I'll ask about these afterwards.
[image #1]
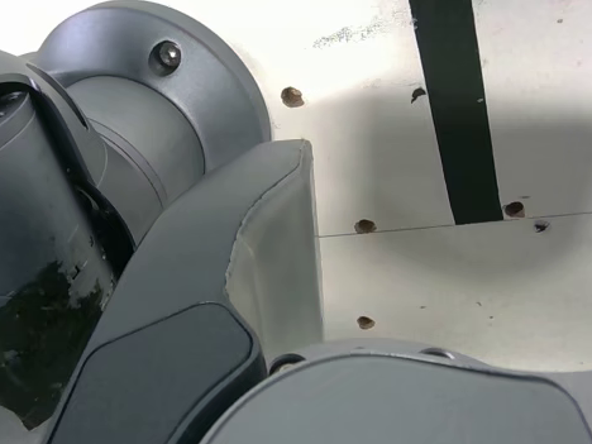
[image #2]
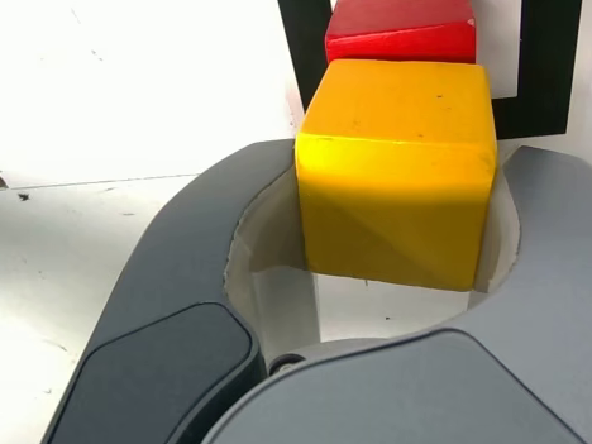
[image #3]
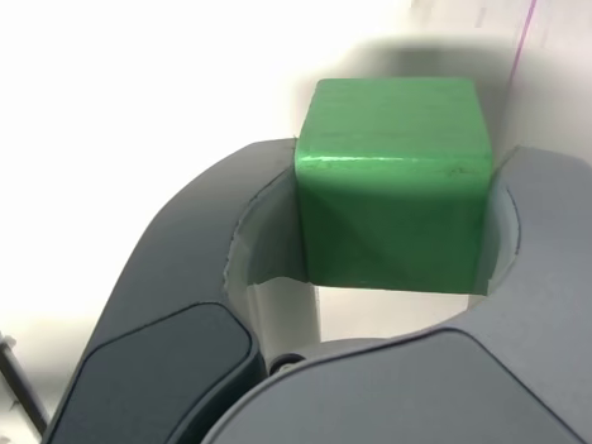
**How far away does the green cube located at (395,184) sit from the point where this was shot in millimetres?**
99

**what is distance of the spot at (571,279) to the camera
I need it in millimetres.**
67

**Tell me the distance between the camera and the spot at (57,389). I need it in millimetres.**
360

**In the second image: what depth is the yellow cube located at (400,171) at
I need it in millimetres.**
97

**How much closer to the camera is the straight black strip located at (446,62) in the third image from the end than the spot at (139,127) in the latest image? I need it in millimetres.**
39

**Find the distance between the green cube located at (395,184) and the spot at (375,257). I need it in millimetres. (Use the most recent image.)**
20

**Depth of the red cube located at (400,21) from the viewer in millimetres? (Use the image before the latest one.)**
130

